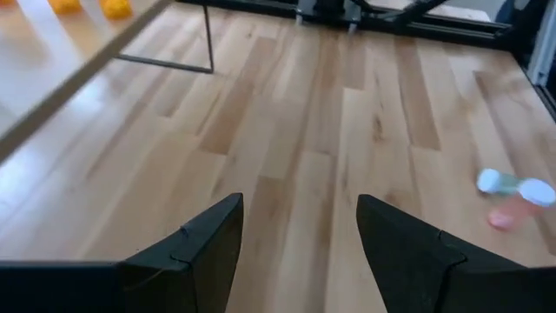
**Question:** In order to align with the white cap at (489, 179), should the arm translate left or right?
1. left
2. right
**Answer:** 2. right

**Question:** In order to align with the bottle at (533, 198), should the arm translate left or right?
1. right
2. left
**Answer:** 1. right

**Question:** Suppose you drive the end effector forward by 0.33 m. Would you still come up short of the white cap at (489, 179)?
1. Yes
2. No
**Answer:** 2. No

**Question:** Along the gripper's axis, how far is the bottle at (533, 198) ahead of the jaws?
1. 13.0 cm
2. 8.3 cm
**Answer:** 1. 13.0 cm

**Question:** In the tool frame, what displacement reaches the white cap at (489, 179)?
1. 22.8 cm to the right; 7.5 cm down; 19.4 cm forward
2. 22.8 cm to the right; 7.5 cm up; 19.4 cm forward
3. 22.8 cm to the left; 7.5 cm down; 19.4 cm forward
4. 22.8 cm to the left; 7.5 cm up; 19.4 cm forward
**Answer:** 1. 22.8 cm to the right; 7.5 cm down; 19.4 cm forward

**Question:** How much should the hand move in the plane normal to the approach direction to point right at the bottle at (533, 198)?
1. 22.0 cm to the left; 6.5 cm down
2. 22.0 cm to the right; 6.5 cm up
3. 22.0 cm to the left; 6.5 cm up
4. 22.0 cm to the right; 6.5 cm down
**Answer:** 4. 22.0 cm to the right; 6.5 cm down

